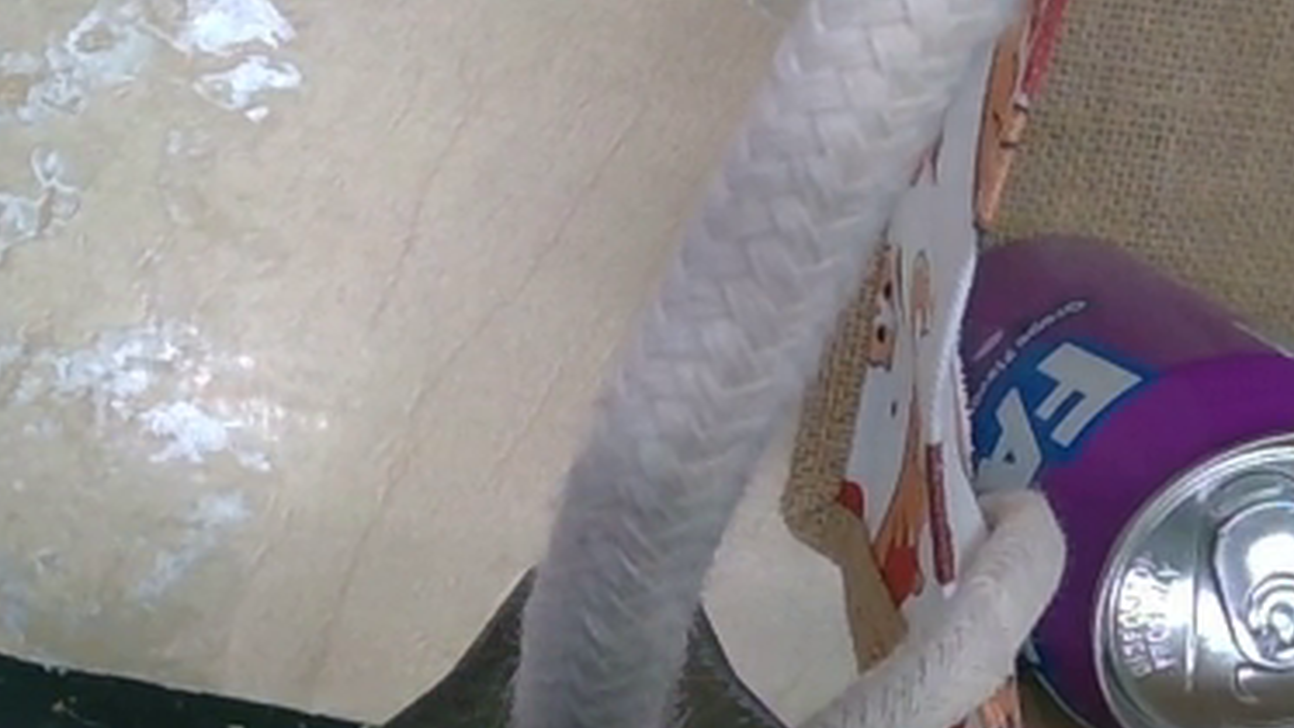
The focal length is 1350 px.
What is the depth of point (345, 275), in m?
0.280
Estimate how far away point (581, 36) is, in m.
0.269
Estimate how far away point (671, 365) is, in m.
0.071
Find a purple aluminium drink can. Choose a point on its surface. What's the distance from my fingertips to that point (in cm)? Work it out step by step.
Where the fingertips would meet: at (608, 596), depth ≈ 14.8 cm
Purple aluminium drink can: at (1264, 615), depth ≈ 18.1 cm
Ahead = object depth - fingertip depth = 18.1 - 14.8 = 3.3 cm
Right of the fingertips ≈ 8.7 cm
Down from the fingertips ≈ 0.8 cm
Distance = sqrt(ahead^2 + right^2 + down^2) = sqrt(3.3^2 + 8.7^2 + 0.8^2) = 9.3 cm
